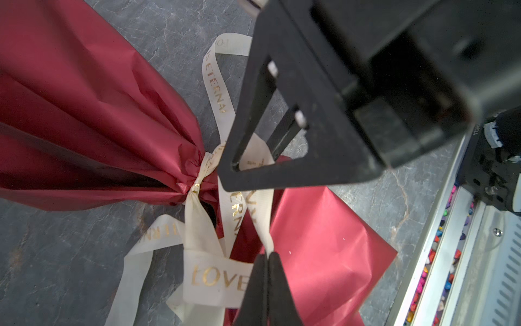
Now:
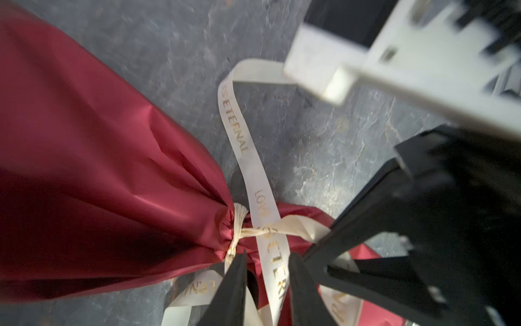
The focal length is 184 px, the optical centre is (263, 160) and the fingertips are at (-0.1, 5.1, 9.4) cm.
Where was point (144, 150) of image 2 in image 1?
[123, 86]
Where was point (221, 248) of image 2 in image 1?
[184, 181]
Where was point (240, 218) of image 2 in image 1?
[208, 162]
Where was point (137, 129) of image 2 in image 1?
[119, 67]
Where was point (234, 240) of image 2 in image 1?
[199, 177]
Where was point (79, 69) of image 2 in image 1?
[77, 12]
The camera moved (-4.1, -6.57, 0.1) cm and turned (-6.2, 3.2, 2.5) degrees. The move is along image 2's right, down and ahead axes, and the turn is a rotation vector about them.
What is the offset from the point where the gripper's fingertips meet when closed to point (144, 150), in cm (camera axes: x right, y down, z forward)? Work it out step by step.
In image 1: (123, 86)
Lens distortion: small
Corrected for the turn = (123, 86) rotated by (6.2, -3.2, -2.5) degrees = (94, 65)
Shift in y = 65 - 150 = -85 px
Pixels from centre = 65 - 160 = -95 px
Depth = (focal length * move down - pixels from centre * move ahead) / shift = (184 * (-6.57) - (-95) * 0.1) / (-85) = (-1208.88 - (-9.5)) / (-85) = -1199.38 / (-85) = 14.1 cm
Right of the camera = (x - centre x) * depth / focal length = (144 - 263) * 14.1 / 184 = -9.1 cm
Down from the camera = (y - centre y) * depth / focal length = (150 - 160) * 14.1 / 184 = -0.8 cm
Offset = (right, down, depth) - fingertips = (-9.1, -0.8, 14.1) - (-0.1, 5.1, 9.4) = (-9.0, -5.9, 4.7) cm
If I closed now, would that point be between the fingertips? no
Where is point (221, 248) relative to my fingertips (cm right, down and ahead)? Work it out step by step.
In image 1: (184, 181)
Lens distortion: small
Corrected for the turn = (184, 181) rotated by (6.2, -3.2, -2.5) degrees = (173, 165)
Shift in y = 165 - 248 = -83 px
Pixels from centre = 165 - 160 = 5 px
Depth = (focal length * move down - pixels from centre * move ahead) / shift = (184 * (-6.57) - 5 * 0.1) / (-83) = (-1208.88 - 0.5) / (-83) = -1209.38 / (-83) = 14.6 cm
Right of the camera ~ -3.4 cm
Down from the camera ~ 6.6 cm
Offset = (right, down, depth) - fingertips = (-3.4, 6.6, 14.6) - (-0.1, 5.1, 9.4) = (-3.3, 1.5, 5.2) cm
If I closed now, would that point be between the fingertips? no
